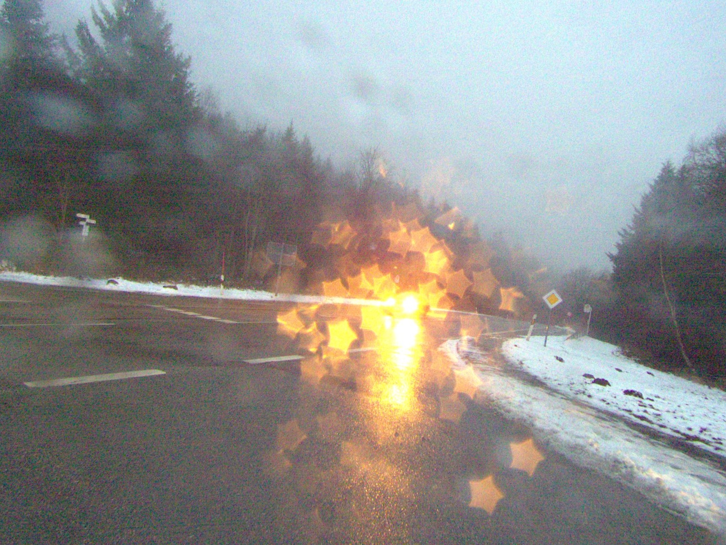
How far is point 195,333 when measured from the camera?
374 inches

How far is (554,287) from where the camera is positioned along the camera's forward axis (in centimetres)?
1733

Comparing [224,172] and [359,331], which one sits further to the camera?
[224,172]

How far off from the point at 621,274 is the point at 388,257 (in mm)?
30703

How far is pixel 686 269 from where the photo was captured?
22.3 metres

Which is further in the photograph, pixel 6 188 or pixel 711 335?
pixel 6 188

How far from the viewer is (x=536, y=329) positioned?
17695mm

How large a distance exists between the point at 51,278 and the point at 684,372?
89.8 feet

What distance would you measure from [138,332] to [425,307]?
66.4 feet

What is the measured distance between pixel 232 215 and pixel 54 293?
23255mm

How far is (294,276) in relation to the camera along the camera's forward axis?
4053 centimetres

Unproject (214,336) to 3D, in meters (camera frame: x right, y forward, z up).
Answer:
(-3.09, 9.57, -1.31)

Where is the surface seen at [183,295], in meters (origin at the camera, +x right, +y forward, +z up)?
(-7.79, 20.10, -0.98)

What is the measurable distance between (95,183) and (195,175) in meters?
6.71

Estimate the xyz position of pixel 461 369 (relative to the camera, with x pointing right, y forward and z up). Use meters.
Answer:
(2.14, 9.54, -2.02)

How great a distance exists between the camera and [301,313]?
59.6ft

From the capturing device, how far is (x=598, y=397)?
24.6 feet

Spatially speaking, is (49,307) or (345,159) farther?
(49,307)

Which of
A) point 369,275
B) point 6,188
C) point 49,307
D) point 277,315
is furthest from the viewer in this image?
point 369,275

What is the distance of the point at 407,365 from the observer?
9295 millimetres

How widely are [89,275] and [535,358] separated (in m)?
20.5

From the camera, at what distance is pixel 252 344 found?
363 inches

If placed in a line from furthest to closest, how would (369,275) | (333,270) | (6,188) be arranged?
1. (369,275)
2. (333,270)
3. (6,188)
